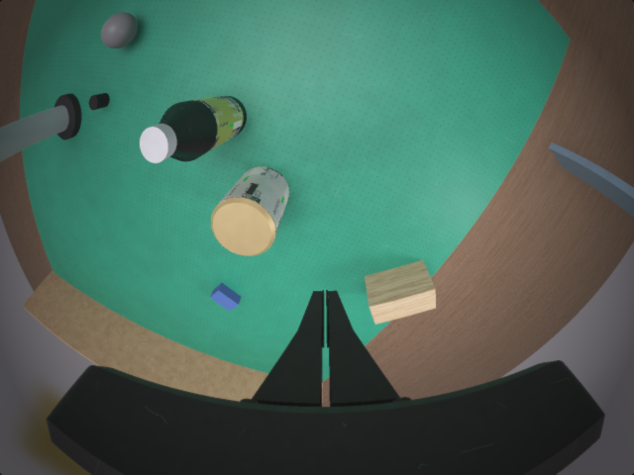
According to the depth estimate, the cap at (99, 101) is 23.1 centimeters from the camera.
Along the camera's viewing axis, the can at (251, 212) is 23.8 centimeters out.
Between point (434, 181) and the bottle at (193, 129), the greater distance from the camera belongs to point (434, 181).
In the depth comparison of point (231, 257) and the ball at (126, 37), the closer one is the ball at (126, 37).
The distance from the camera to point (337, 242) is 38.9 centimeters.
